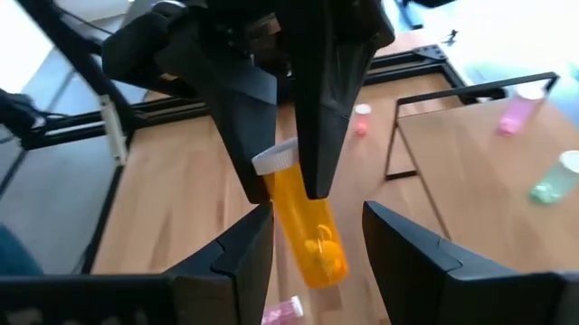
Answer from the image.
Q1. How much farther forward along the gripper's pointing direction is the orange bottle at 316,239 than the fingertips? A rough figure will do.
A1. 0.01 m

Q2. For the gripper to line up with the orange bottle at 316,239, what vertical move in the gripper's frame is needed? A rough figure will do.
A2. Down 0.02 m

